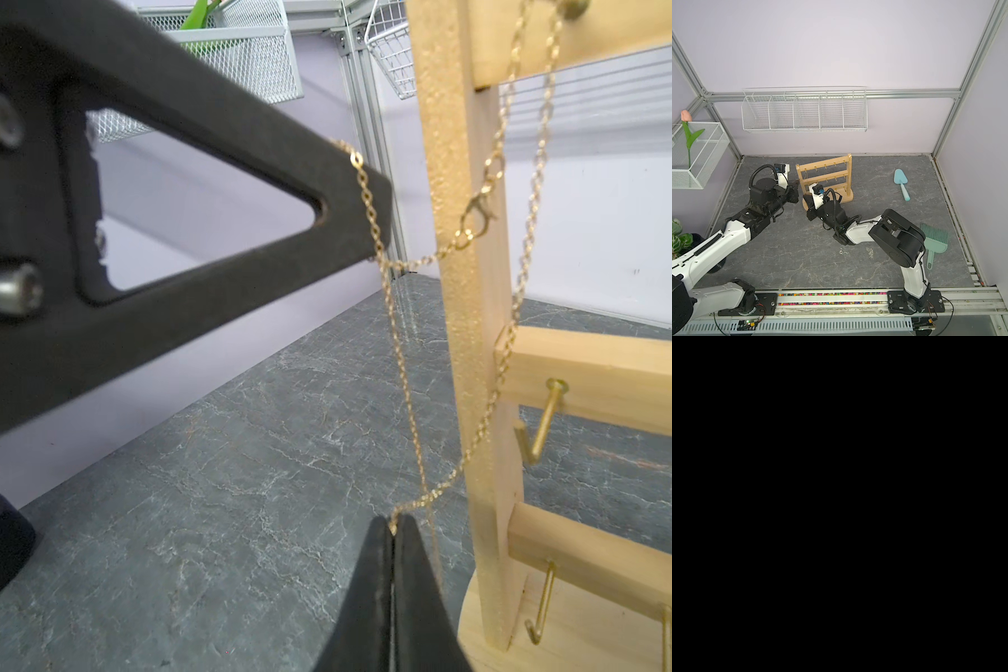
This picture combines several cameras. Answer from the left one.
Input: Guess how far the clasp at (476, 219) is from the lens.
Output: Approx. 3.6in
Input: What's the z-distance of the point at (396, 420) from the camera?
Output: Approx. 14.7in
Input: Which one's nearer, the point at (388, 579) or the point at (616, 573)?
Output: The point at (388, 579)
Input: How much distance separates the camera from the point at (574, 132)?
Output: Approx. 14.9in
